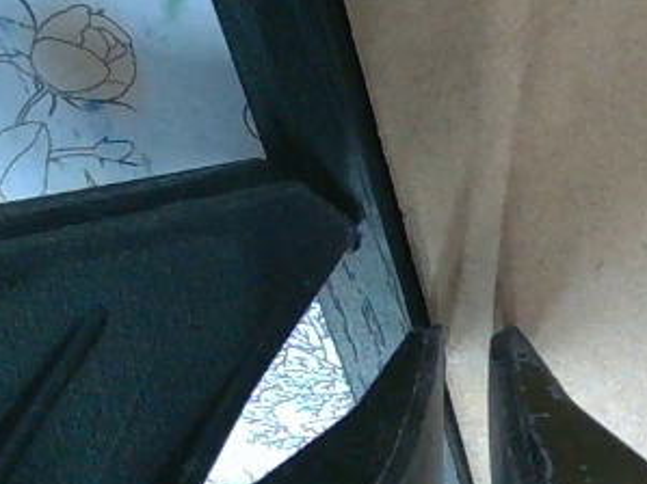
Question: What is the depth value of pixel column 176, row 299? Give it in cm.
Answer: 13.0 centimetres

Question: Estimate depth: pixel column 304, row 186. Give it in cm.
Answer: 13.6 centimetres

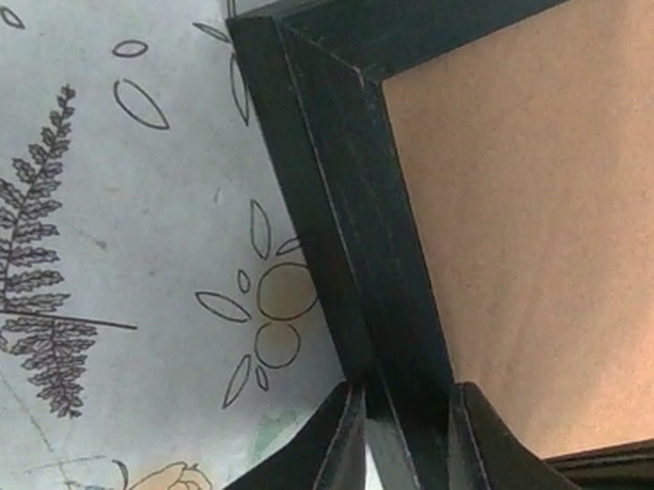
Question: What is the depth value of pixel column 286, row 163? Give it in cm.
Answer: 13.1 centimetres

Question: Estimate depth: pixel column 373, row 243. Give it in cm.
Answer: 13.4 centimetres

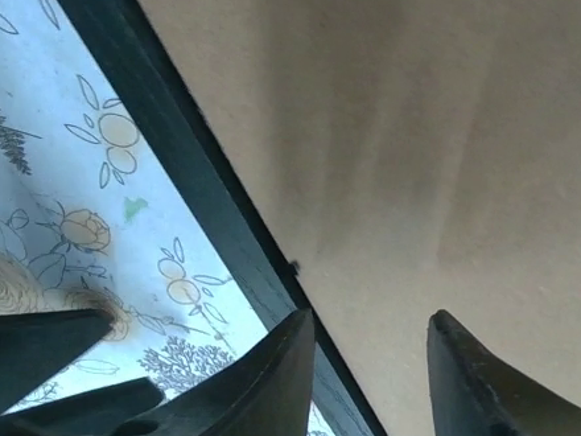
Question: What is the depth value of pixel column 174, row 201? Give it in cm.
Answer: 18.9 centimetres

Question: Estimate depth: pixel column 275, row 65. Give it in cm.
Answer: 14.5 centimetres

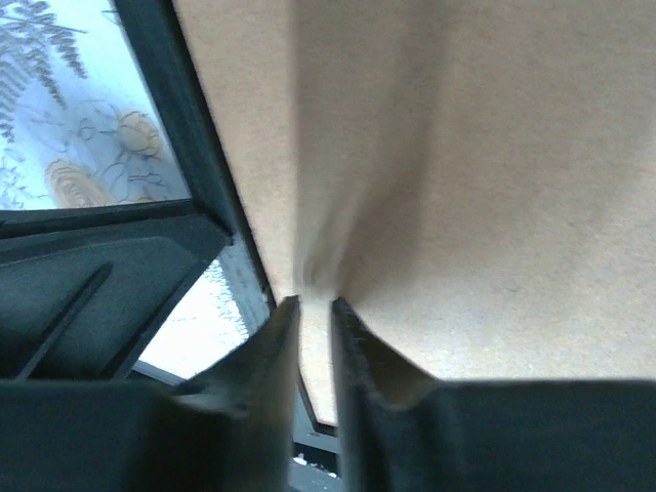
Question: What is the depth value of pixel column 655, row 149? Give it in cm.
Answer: 8.9 centimetres

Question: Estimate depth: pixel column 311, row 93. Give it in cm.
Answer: 11.2 centimetres

